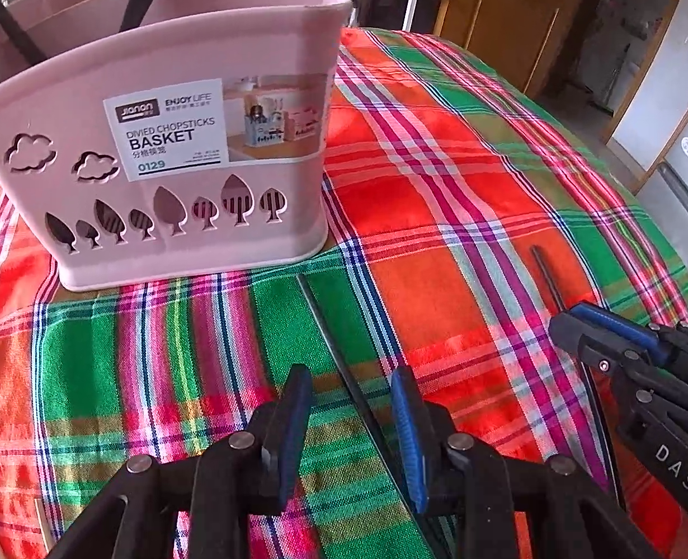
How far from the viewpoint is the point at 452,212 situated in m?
0.181

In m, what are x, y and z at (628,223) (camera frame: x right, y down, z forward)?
(0.229, -0.047, 0.204)

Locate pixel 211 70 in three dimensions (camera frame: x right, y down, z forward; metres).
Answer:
(-0.038, -0.059, 0.079)

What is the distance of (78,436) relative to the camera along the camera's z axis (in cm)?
9.7

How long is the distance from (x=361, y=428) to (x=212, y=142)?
4.40 inches

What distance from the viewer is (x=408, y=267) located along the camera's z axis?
0.518 ft

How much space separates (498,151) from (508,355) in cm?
16.5

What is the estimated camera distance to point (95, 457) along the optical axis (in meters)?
0.094

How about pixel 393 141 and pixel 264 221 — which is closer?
pixel 264 221

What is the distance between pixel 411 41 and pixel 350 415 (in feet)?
1.475

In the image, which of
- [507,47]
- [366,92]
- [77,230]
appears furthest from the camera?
[507,47]

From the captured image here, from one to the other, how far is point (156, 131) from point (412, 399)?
115 mm

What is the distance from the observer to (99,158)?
0.091 metres

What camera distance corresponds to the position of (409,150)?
21.3 cm

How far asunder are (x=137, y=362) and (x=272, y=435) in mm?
77

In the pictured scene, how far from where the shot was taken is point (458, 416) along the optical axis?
0.400ft

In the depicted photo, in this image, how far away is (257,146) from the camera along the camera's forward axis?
106 mm

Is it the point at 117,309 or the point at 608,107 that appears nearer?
the point at 117,309

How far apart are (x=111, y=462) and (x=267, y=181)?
0.124 meters

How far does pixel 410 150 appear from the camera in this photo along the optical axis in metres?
0.213

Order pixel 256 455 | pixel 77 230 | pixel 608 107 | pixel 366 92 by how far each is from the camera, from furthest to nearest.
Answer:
1. pixel 608 107
2. pixel 366 92
3. pixel 77 230
4. pixel 256 455

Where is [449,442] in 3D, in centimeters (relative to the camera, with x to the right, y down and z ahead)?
(2.7, 4.1, 7.7)

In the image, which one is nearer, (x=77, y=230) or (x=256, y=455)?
(x=256, y=455)
